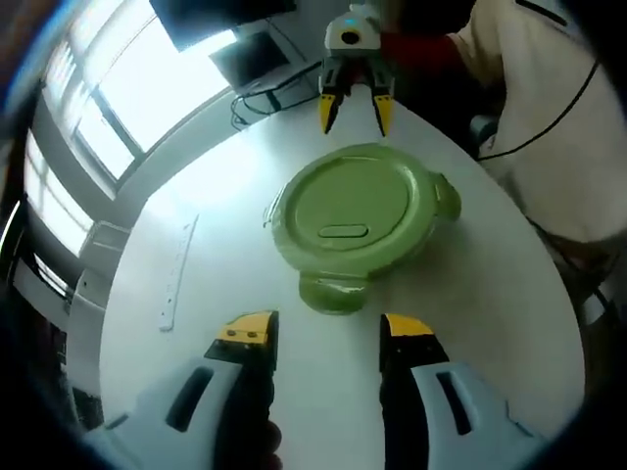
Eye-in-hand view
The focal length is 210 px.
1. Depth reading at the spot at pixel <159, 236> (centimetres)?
49.3 cm
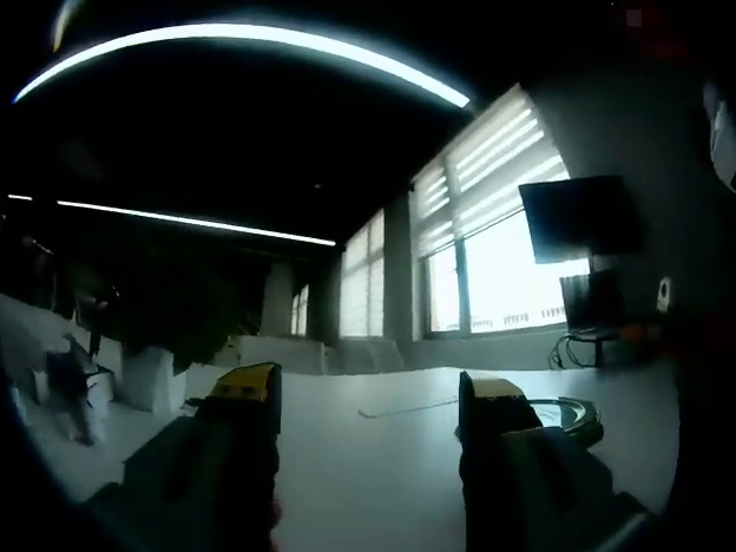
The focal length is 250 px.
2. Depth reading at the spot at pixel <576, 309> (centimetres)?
74.2 cm
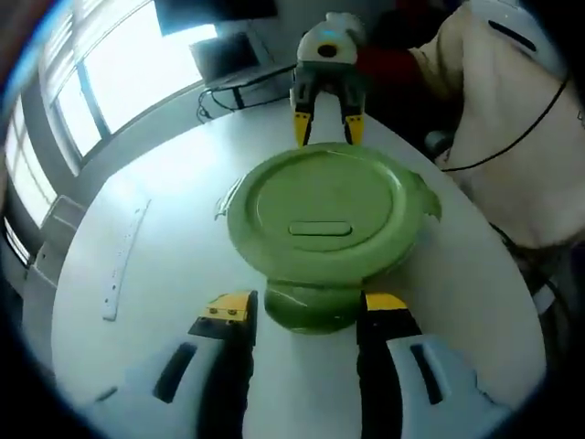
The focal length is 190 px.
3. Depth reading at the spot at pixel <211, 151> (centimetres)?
44.4 cm
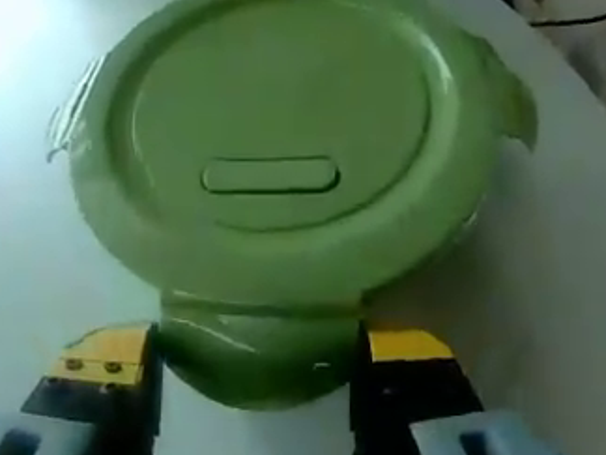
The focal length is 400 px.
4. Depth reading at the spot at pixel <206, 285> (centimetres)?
11.0 cm
